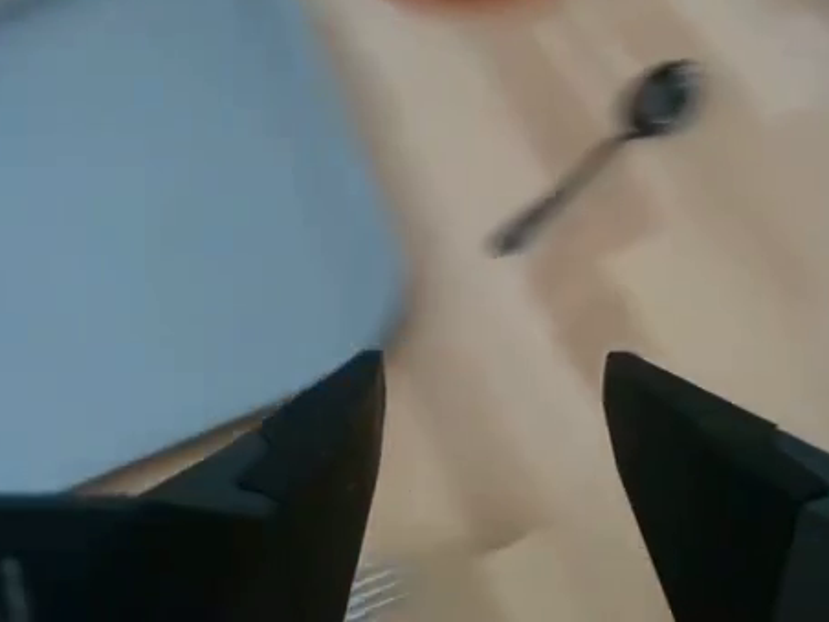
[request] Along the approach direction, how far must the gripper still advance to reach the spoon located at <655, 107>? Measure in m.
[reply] 0.31 metres
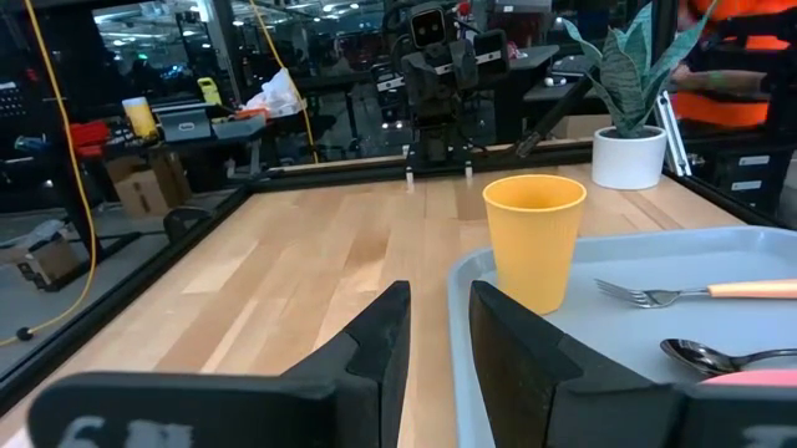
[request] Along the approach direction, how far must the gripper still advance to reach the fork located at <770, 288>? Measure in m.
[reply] 0.22 metres
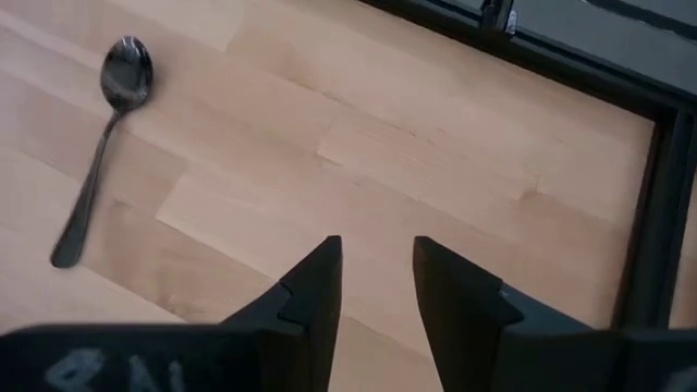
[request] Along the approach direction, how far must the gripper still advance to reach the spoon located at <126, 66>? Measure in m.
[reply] 0.18 metres
